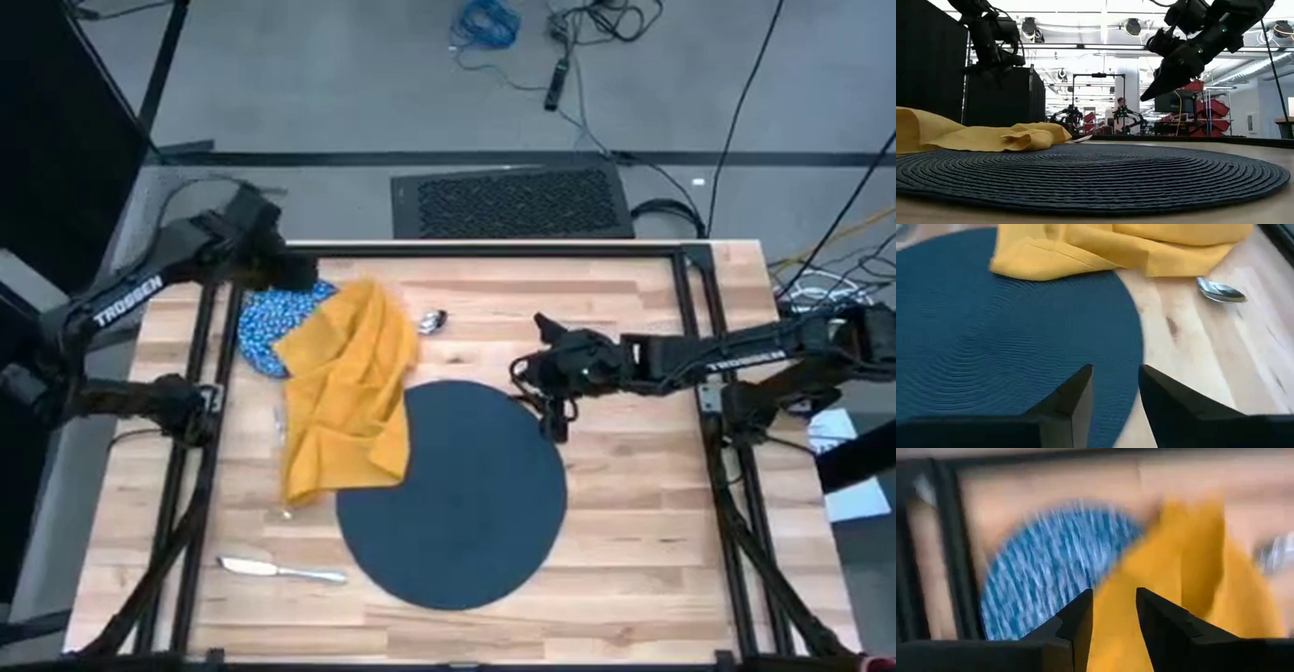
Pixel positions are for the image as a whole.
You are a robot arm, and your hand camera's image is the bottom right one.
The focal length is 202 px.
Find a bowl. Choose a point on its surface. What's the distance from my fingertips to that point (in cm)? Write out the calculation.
Where the fingertips would meet: pixel (1115, 597), depth ≈ 11.0 cm
Bowl: pixel (1040, 579), depth ≈ 22.3 cm
Forward = object depth - fingertip depth = 22.3 - 11.0 = 11.3 cm
Right of the fingertips ≈ -7.3 cm
Down from the fingertips ≈ 0.1 cm
Total distance = √(forward² + right² + down²) = √(11.3² + (-7.3)² + 0.1²) = 13.5 cm
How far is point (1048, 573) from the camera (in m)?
0.225
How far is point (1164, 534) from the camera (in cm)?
23.8
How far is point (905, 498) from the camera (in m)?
0.200
